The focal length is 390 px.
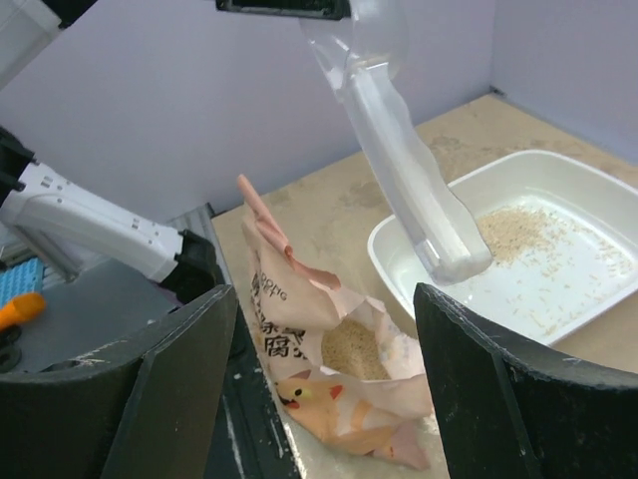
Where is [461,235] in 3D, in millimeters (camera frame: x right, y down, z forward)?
(54, -4, 158)

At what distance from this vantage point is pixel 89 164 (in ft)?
2.309

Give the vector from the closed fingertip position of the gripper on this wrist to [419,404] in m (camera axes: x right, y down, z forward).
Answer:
(0.079, 0.116, 0.180)

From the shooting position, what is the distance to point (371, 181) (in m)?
0.793

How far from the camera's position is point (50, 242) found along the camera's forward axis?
750 mm

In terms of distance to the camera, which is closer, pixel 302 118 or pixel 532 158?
pixel 532 158

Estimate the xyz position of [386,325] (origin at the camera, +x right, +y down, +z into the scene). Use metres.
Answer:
(0.054, 0.074, 0.360)

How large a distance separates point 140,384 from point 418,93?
0.926 metres

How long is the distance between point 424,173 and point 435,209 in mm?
17

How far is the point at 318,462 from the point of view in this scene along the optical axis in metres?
0.461

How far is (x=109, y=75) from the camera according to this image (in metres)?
0.632

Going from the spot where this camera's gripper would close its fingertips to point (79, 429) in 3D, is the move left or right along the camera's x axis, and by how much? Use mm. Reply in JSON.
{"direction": "left", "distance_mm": 36}

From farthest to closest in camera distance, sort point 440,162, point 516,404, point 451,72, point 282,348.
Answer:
point 451,72, point 440,162, point 282,348, point 516,404

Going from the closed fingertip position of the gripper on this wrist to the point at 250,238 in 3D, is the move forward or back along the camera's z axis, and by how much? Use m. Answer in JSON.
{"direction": "forward", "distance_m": 0.222}

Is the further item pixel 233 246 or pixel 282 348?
pixel 233 246

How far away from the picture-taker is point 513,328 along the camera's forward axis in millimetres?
515

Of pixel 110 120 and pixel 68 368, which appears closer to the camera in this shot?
pixel 68 368

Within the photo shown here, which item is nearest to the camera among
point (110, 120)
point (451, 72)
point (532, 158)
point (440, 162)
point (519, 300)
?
point (519, 300)

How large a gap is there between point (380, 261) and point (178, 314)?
491mm

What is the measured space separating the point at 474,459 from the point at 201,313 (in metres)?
0.078

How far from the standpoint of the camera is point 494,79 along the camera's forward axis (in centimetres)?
92.9

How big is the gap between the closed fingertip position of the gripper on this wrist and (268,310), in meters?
0.207

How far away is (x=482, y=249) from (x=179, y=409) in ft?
0.399

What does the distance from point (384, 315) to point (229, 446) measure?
286 mm

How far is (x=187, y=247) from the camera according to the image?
541 mm

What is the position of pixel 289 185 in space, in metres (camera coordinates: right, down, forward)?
(-0.080, -0.130, 0.843)

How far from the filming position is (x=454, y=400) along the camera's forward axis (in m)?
0.102
